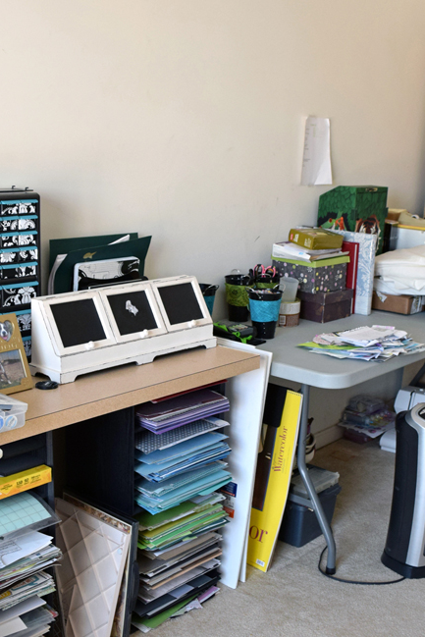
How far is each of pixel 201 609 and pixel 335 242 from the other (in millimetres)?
1431

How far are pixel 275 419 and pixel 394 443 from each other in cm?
129

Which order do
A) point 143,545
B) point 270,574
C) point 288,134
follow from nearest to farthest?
point 143,545
point 270,574
point 288,134

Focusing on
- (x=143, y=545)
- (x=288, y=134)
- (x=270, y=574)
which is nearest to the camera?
(x=143, y=545)

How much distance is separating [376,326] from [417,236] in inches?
36.5

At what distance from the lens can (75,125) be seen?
195cm

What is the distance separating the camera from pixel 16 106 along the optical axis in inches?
70.8

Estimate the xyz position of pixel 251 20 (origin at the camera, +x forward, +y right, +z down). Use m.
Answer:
(2.46, 0.15, -1.11)

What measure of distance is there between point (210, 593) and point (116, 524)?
0.49 m

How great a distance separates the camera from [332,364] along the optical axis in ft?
6.71

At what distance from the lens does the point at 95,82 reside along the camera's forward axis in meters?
1.98

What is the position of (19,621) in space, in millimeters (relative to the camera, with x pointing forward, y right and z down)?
(1535, -447, 701)

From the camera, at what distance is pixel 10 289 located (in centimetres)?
172

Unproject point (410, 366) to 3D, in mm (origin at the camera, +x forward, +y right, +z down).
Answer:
(3769, 1122, 272)

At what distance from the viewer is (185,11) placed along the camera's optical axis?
2.20 meters

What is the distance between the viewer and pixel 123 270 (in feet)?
6.65

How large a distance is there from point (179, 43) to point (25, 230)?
35.8 inches

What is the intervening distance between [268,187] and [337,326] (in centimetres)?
63

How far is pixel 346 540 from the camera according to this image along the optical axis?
247 centimetres

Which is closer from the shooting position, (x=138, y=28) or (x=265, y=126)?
(x=138, y=28)

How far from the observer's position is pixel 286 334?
2417 millimetres

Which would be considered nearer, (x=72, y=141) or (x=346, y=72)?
(x=72, y=141)

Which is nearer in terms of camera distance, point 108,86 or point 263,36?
point 108,86
